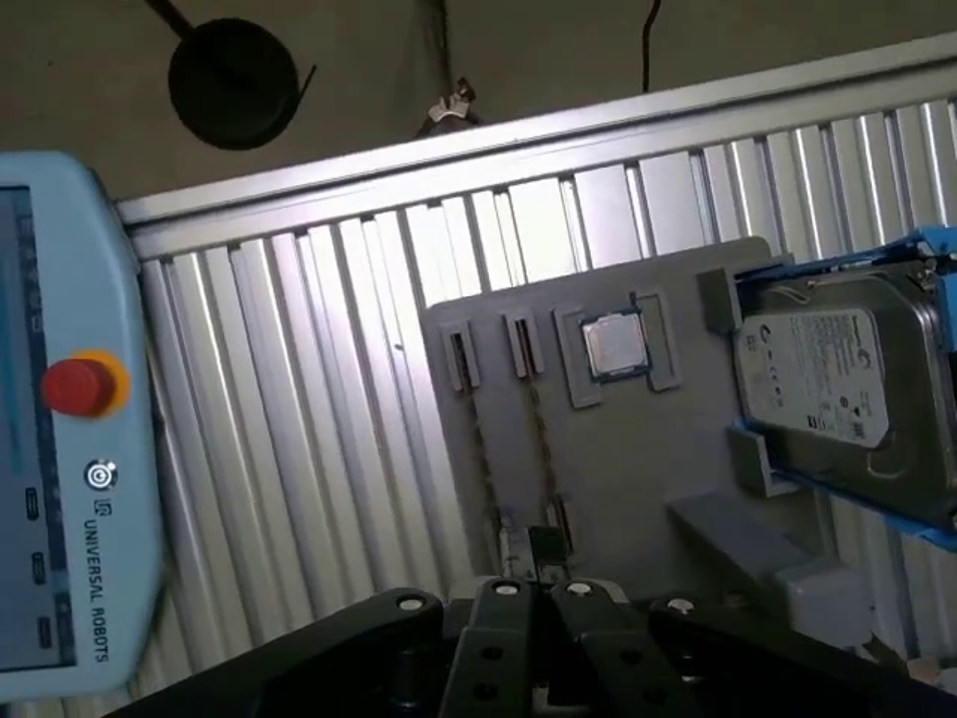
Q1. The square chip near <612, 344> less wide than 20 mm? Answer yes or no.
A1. No.

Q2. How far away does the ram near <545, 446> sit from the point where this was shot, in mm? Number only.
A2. 344

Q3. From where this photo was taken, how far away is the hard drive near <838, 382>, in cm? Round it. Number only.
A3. 25

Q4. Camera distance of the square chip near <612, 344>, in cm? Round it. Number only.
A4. 33

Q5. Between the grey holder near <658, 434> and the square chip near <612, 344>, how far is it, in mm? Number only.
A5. 62

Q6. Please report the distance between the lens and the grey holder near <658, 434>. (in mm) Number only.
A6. 348

